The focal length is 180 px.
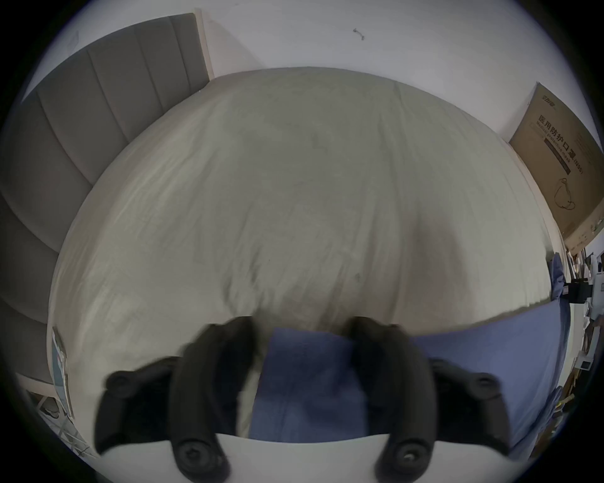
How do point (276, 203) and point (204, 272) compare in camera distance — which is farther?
point (276, 203)

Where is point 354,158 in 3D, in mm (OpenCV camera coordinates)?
(54, -87, 168)

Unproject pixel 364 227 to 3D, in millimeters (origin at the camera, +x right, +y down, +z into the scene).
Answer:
(47, -11, 131)

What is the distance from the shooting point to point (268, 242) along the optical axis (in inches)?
4.95

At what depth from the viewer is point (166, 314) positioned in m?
0.100

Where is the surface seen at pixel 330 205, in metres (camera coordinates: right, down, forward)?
(0.023, -0.029, 0.140)

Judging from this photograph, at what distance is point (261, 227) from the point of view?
131mm

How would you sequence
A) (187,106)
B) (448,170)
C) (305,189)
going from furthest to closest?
(187,106) > (448,170) > (305,189)

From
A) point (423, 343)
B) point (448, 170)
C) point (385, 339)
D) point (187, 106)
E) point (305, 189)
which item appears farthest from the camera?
point (187, 106)

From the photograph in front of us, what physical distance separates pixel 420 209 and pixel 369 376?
14.1cm

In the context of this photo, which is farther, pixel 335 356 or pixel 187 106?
pixel 187 106

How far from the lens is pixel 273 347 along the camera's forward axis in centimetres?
10.1

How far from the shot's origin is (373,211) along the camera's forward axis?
0.138 m

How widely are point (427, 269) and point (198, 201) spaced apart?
7.96 inches

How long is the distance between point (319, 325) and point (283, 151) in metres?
0.167

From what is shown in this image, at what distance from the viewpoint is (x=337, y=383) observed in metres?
0.090

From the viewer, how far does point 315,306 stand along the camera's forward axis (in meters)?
0.106

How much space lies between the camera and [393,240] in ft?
0.413

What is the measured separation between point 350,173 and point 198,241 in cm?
14.6

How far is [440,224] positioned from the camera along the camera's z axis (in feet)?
0.436

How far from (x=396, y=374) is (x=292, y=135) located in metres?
0.231

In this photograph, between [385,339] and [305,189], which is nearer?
[385,339]
